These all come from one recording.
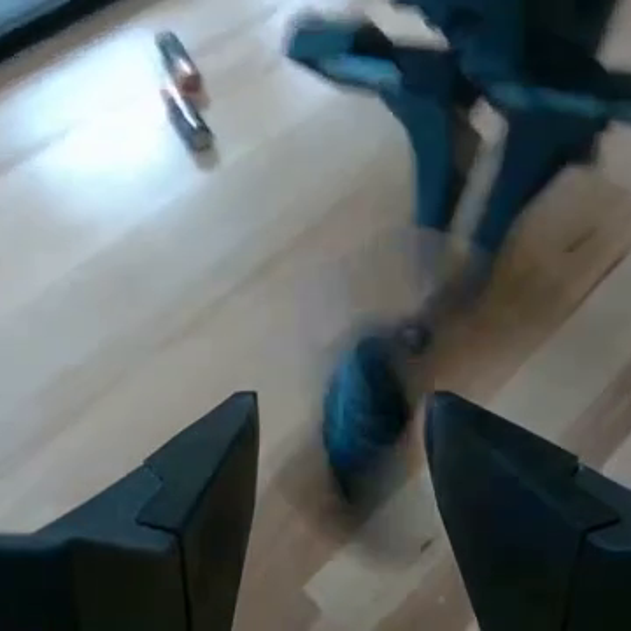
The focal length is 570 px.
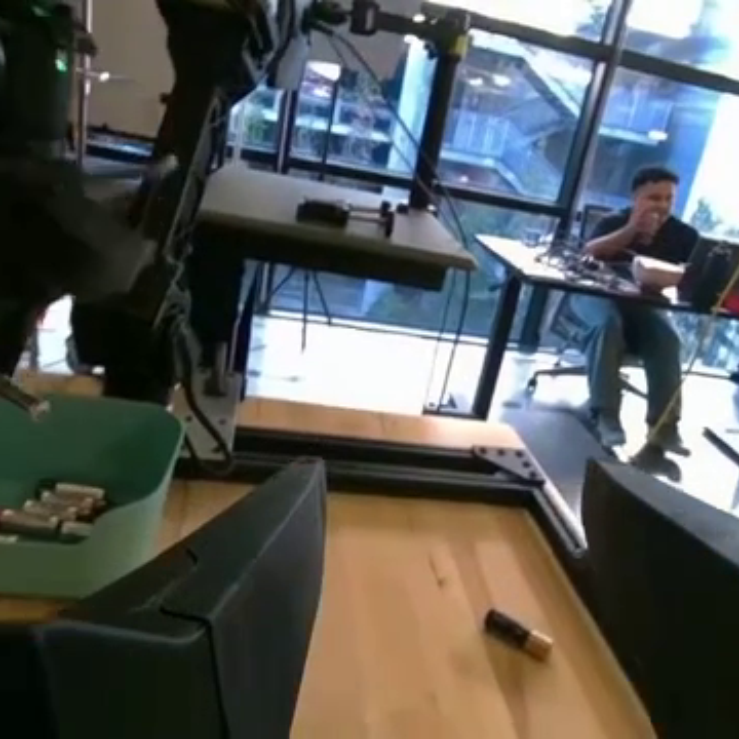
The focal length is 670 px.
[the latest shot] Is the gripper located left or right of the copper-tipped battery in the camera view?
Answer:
Left
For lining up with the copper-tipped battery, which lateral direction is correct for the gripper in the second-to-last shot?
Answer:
Left
